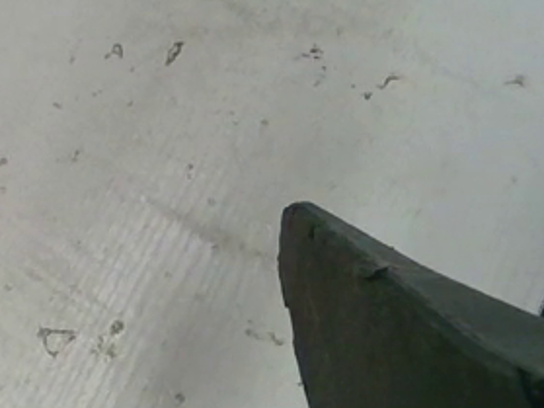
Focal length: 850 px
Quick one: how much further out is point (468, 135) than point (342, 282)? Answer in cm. 20.7
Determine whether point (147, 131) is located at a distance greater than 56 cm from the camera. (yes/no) no
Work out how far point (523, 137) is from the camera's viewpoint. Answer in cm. 33.0
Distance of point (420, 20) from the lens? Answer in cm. 33.5
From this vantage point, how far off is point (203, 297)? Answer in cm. 32.5
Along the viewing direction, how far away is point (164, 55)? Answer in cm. 33.6
